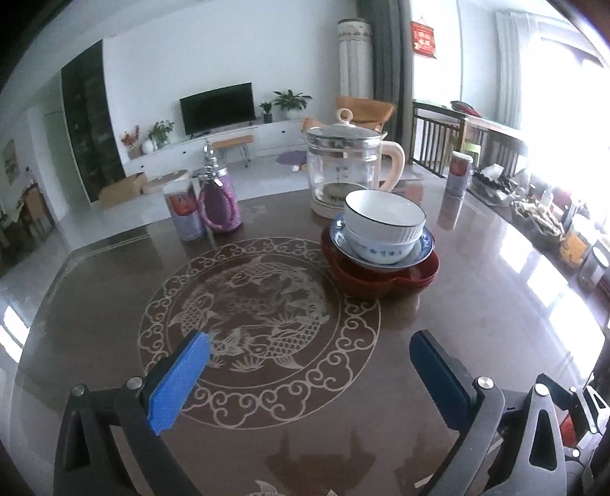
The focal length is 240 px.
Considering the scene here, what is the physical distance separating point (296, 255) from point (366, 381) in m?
0.24

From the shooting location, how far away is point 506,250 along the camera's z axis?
1.266 feet

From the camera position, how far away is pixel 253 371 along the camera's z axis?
0.25m

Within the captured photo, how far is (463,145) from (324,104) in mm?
1794

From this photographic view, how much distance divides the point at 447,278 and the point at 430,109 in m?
2.17

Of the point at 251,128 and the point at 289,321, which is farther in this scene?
the point at 251,128

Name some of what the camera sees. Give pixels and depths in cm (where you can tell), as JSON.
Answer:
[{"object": "glass kettle", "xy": [343, 168]}, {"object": "purple bottle", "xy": [218, 199], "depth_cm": 42.8}, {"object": "white ribbed bowl", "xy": [384, 218]}, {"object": "can", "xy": [184, 214], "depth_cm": 42.4}, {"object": "blue-and-white plate", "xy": [422, 249], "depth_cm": 30.8}, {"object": "blue-patterned bowl", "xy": [377, 251], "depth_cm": 29.6}]

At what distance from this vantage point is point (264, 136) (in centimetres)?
255.3

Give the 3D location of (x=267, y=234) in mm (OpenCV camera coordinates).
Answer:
(-74, -28, 471)

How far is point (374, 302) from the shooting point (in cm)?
32.1

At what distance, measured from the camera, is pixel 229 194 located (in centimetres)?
42.8

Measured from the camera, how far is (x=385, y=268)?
288 mm

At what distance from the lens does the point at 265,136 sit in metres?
2.56

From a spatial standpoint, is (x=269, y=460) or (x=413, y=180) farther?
(x=413, y=180)

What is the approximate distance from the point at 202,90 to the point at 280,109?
100.1cm

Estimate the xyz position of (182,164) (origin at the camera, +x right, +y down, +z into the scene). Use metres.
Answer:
(-1.487, -1.041, 2.486)

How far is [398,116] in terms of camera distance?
212.3 centimetres

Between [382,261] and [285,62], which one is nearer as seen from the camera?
[382,261]
